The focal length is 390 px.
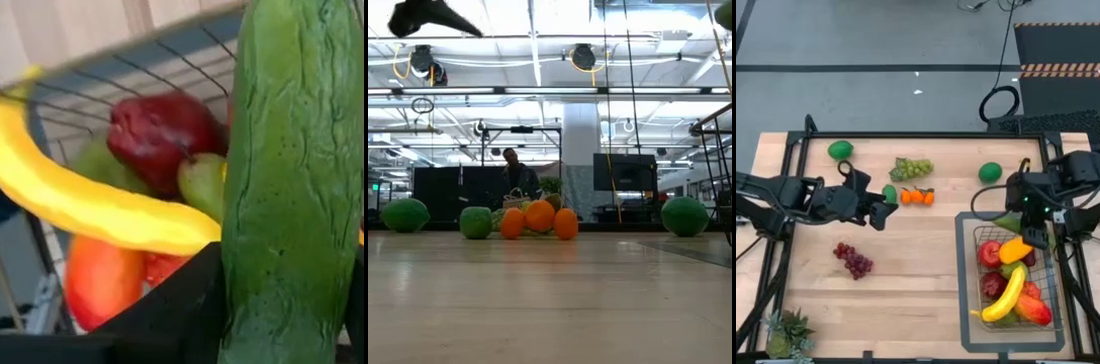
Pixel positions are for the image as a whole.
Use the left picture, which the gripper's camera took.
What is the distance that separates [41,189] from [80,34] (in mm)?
194

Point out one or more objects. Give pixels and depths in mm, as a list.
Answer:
- banana [84, 205]: 246 mm
- green cucumber [294, 176]: 80 mm

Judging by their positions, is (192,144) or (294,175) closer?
(294,175)

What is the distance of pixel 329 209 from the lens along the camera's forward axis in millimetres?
80

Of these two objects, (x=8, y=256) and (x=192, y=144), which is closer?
(x=192, y=144)

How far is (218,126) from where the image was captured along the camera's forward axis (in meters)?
0.313

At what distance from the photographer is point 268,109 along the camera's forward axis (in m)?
0.078

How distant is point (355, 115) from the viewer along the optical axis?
7.7cm

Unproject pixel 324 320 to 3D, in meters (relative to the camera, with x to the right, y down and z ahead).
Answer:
(0.033, 0.032, 0.086)

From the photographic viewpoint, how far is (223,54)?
33.0 cm

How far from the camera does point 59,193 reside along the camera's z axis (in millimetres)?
248

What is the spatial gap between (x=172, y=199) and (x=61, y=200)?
8.5cm

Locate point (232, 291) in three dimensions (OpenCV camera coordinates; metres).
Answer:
(0.012, 0.026, 0.089)

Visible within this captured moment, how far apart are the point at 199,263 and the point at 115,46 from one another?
32.2 cm

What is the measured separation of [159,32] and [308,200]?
1.000 ft

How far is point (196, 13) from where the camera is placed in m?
0.333

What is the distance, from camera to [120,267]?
29.0cm

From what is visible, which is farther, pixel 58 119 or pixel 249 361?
pixel 58 119
